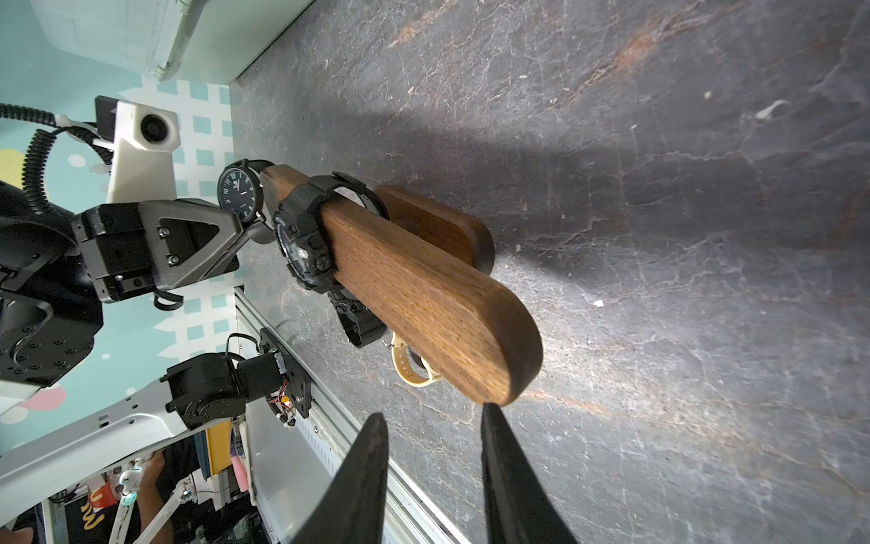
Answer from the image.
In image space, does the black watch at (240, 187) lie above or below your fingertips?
above
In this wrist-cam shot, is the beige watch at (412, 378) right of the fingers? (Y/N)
N
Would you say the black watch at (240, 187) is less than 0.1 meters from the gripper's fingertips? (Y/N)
N
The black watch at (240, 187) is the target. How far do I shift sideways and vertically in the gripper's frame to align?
left 14.5 centimeters and up 3.2 centimeters
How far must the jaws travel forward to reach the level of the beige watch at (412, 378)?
roughly 12.8 centimeters
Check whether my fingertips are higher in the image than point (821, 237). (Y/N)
N
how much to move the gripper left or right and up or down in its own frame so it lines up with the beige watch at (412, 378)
left 1.5 centimeters and down 10.8 centimeters
